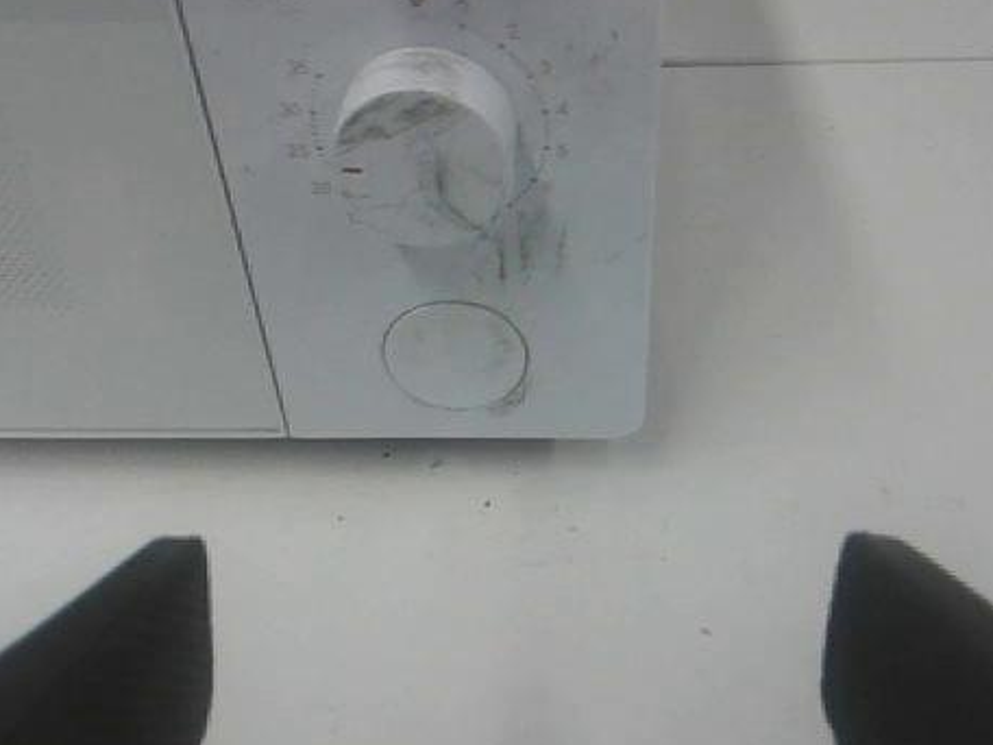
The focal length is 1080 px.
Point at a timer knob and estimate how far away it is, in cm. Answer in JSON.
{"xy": [430, 144], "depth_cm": 20.9}
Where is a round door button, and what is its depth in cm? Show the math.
Pixel: (456, 356)
Edge pixels: (382, 356), (528, 356)
Size in pixels = 528 - 382 = 146 px
Actual size ≈ 3.6 cm
Depth = focal length × actual size / size in pixels = 1080 × 3.6 / 146 = 26.6 cm
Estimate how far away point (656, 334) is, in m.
0.343
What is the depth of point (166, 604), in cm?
10.3
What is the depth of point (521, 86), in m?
0.218
